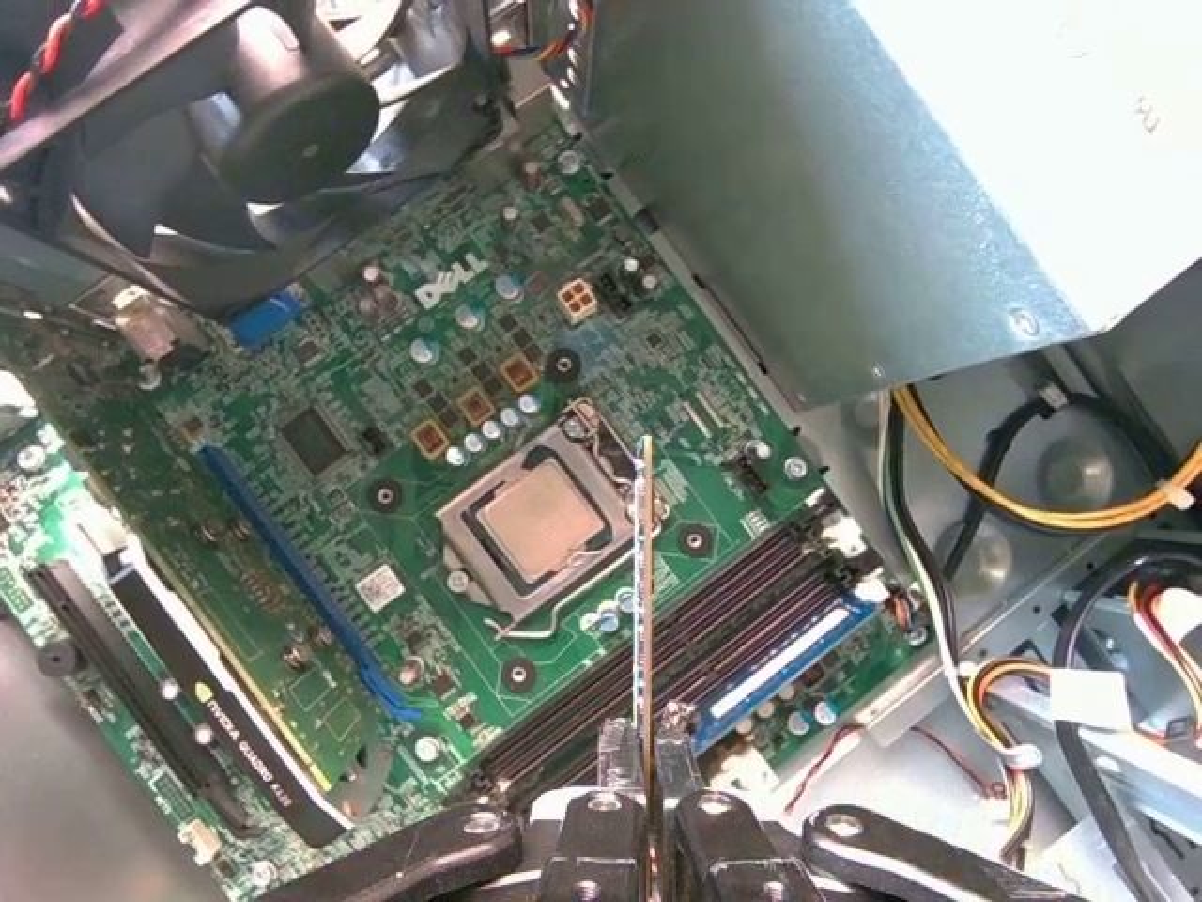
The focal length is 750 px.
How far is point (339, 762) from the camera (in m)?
0.188
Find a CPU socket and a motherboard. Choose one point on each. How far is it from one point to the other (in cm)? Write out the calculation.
CPU socket: at (536, 530), depth ~ 24.8 cm
Motherboard: at (320, 530), depth ~ 24.9 cm
Difference across the image ~ 7.3 cm
Depth difference = 24.9 - 24.8 = 0.1 cm
Straight-line distance = sqrt(difference across the image**2 + depth difference**2) = sqrt(7.3**2 + 0.1**2) = 7.3 cm
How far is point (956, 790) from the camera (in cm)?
27.6
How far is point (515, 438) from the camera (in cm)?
25.2
